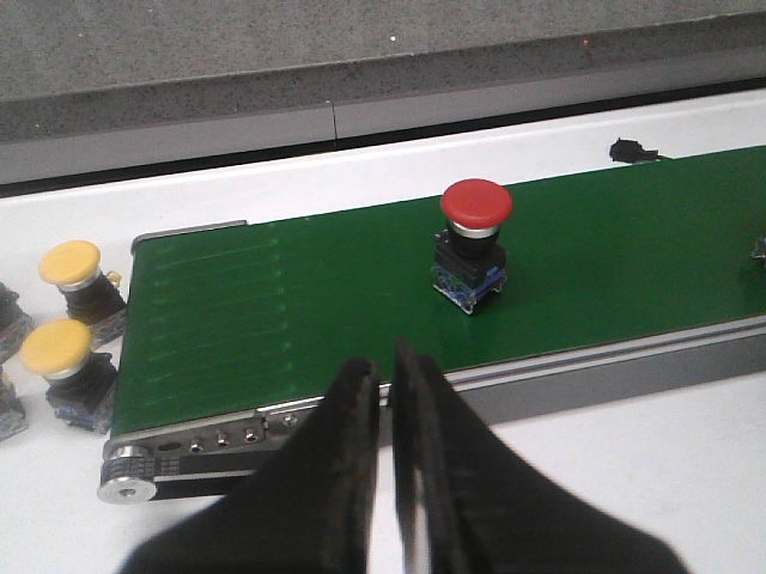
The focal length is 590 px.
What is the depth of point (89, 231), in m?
0.516
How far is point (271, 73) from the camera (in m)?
0.516
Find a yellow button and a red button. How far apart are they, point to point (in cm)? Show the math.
Yellow button: at (70, 262), depth ≈ 39.2 cm
Red button: at (476, 203), depth ≈ 30.8 cm
Difference in the image plane ≈ 25.9 cm
Depth difference = 39.2 - 30.8 = 8.4 cm
Straight-line distance = sqrt(difference in the image plane^2 + depth difference^2) = sqrt(25.9^2 + 8.4^2) = 27.2 cm
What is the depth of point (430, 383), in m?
0.103
